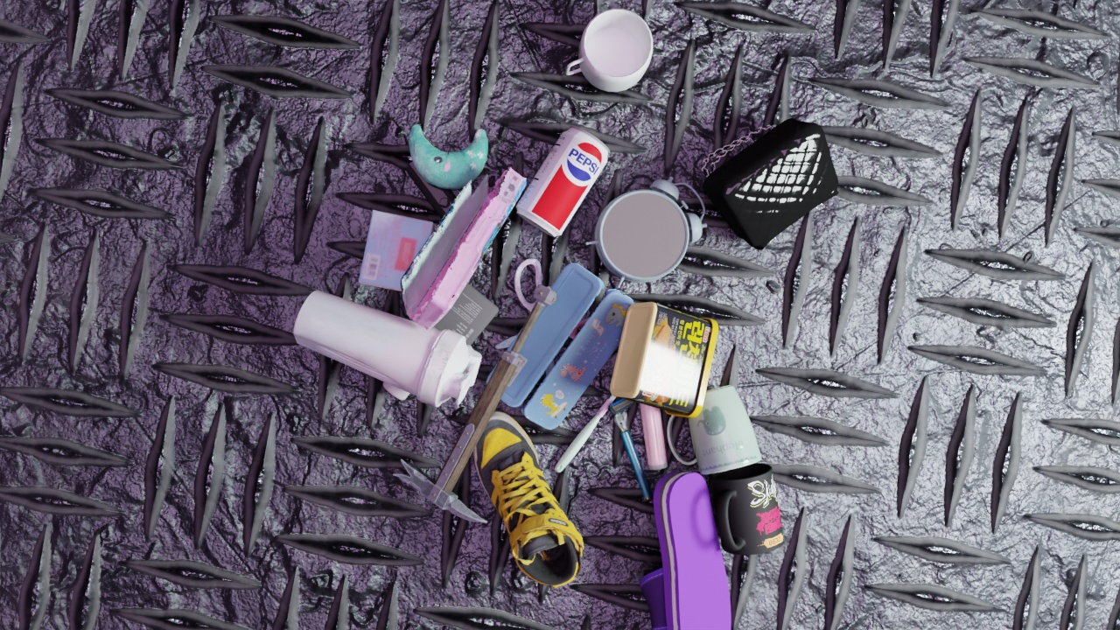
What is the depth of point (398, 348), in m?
0.94
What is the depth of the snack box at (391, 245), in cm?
102.8
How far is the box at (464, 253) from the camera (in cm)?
98.0
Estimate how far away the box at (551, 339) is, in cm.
105.3
